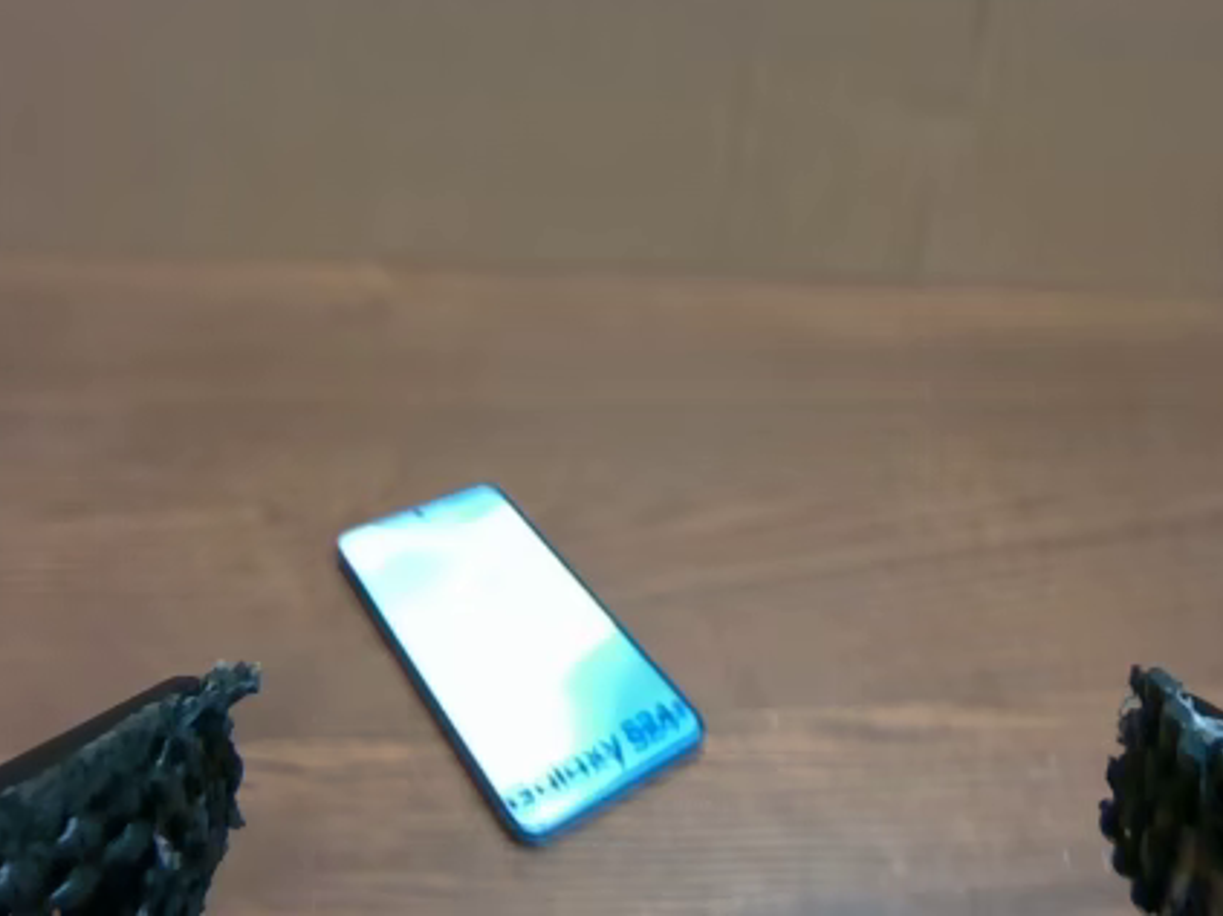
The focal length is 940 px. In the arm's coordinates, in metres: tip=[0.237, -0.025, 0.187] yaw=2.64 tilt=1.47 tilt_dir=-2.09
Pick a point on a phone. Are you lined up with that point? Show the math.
Phone: pixel (565, 718)
Spot straight below the gripper: below the image
Offset right in the image ≈ -0.017 m
Offset up in the image ≈ 0.152 m
Image right, in the arm's axes = (cos(yaw), sin(yaw)) = (cos(2.64), sin(2.64)) = (-0.877, 0.481)
Image up, in the arm's axes = (-sin(yaw), cos(yaw)) = (-0.481, -0.877)
Move = offset right * image right + offset up * image up = -0.017 * (-0.877, 0.481) + 0.152 * (-0.481, -0.877) = (-0.058, -0.141) m
Goal = tip + move = (0.237, -0.025) + (-0.058, -0.141) = (0.179, -0.166) m
Distance to move = sqrt((-0.058)^2 + (-0.141)^2) = 0.152 m
Lined up (within 0.02 m)? 0.152 >= 0.02, so no
